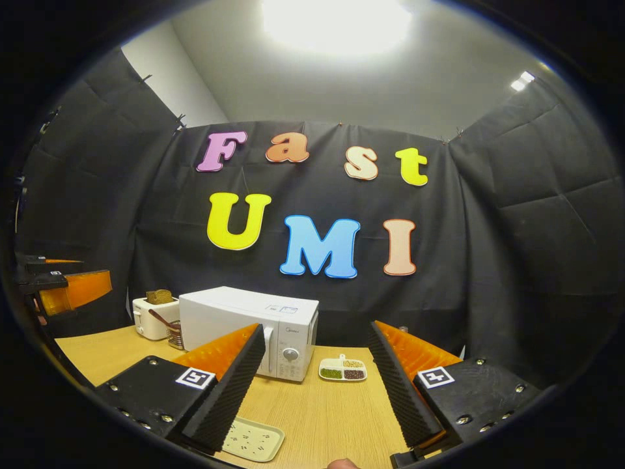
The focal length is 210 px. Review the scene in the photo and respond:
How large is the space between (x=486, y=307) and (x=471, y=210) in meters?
0.544

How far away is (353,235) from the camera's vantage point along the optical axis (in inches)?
36.93

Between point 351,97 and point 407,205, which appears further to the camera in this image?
point 351,97

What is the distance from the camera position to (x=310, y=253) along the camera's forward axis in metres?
0.931

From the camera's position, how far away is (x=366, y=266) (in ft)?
2.961

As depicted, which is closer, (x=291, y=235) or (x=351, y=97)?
(x=291, y=235)

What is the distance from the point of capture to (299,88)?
1929 millimetres

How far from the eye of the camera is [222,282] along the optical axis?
0.912 metres

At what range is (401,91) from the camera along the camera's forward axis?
166.2 centimetres

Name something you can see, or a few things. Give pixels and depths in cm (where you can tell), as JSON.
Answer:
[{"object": "white microwave oven", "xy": [247, 307], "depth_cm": 52.6}, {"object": "light wooden table", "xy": [316, 410]}, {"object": "pale speckled tray", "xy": [252, 439]}, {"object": "white toaster", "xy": [158, 330], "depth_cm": 49.9}]

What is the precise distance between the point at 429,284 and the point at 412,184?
0.583 meters

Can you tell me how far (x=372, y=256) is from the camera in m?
0.911

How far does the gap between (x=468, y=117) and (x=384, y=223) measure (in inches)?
92.03

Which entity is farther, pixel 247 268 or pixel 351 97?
pixel 351 97

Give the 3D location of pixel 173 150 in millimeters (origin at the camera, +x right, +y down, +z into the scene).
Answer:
(-961, -663, 1095)

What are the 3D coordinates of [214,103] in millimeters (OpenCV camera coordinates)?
(-1357, -2037, 2098)

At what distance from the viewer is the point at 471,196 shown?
0.843 metres

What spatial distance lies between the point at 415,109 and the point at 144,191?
2809 mm
